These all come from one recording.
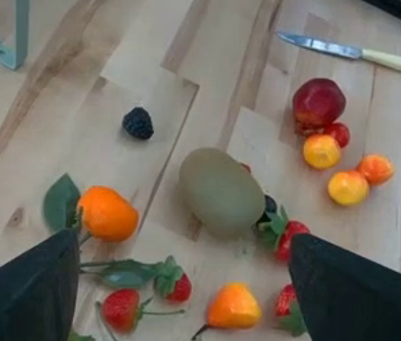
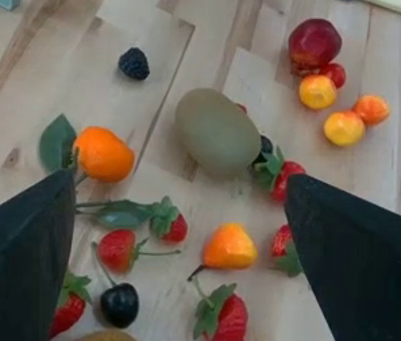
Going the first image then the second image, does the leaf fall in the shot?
No
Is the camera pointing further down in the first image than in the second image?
No
